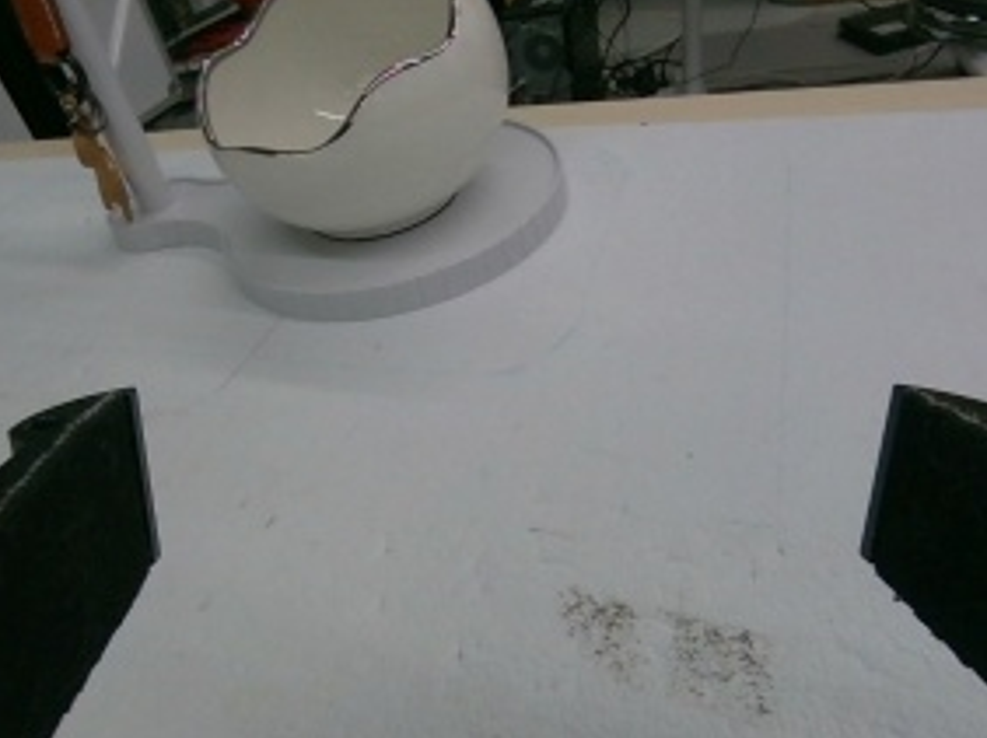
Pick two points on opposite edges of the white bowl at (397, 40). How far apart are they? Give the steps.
Real span ~ 13.3 cm
Edge pixels: (201, 103), (505, 103)
Span in pixels = 505 - 201 = 304 px
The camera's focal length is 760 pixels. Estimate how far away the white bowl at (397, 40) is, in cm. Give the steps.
Distance from the camera = focal length * real span / span in pixels = 760 * 13.3 / 304 = 33.2 cm
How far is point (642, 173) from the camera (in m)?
0.360
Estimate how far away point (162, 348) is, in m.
0.336
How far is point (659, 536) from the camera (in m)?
0.209
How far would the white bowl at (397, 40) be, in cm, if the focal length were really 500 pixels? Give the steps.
Distance from the camera = focal length * real span / span in pixels = 500 * 13.3 / 304 = 21.9 cm
